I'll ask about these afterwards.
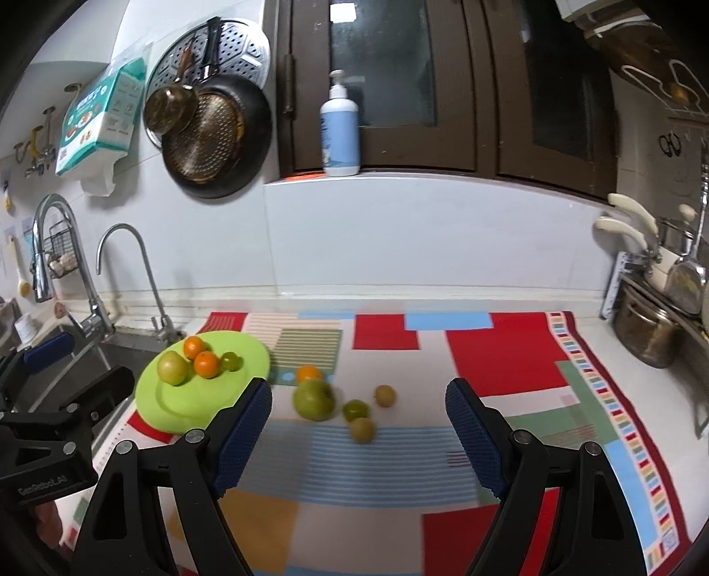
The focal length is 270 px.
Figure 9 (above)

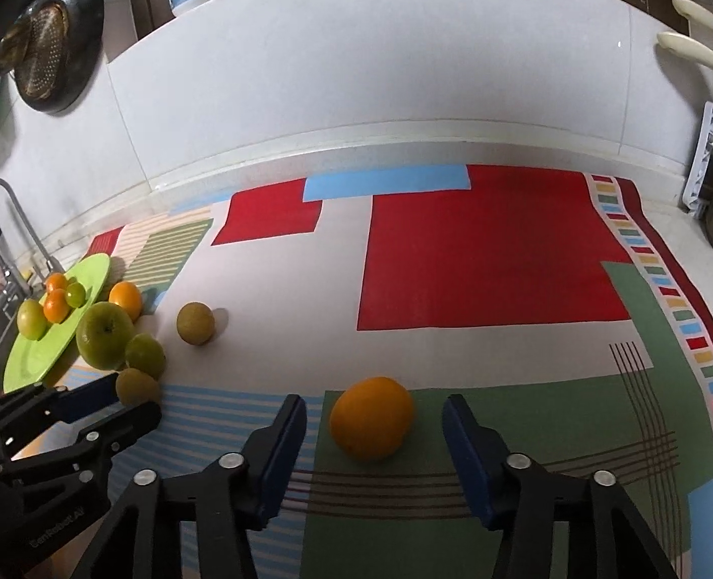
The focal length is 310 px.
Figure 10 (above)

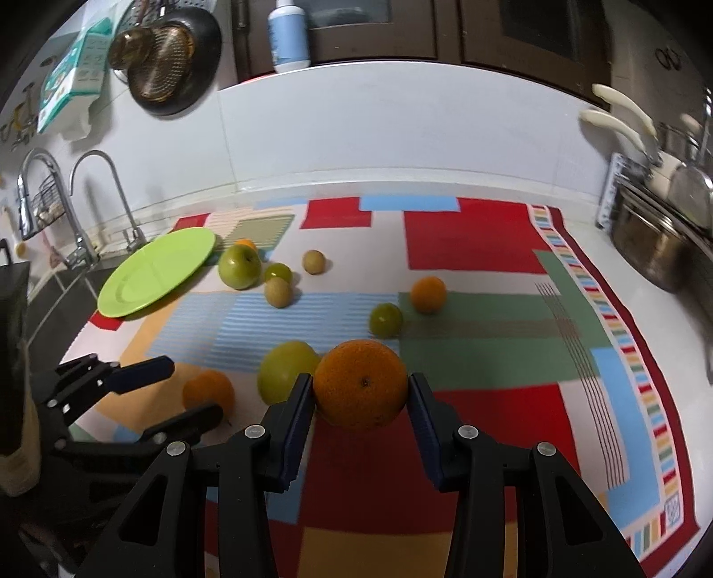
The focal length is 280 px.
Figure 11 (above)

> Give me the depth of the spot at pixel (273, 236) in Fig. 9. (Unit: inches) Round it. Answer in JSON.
{"result_in": 18}
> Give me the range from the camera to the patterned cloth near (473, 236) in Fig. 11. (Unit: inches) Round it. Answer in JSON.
{"result_in": 13}
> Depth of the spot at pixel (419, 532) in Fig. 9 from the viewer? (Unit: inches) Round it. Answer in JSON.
{"result_in": 7}
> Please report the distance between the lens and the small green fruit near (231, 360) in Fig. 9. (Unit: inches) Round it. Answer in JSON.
{"result_in": 14}
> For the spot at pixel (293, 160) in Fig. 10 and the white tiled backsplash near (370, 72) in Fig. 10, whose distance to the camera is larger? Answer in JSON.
{"result": "spot at pixel (293, 160) in Fig. 10"}
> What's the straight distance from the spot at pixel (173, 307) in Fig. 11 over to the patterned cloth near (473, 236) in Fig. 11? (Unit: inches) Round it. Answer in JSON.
{"result_in": 15}
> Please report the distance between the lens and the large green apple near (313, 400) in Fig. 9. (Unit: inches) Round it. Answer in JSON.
{"result_in": 11}
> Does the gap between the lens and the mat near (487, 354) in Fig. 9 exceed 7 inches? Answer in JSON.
{"result": true}
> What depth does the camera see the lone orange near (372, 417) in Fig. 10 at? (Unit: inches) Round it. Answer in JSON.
{"result_in": 4}
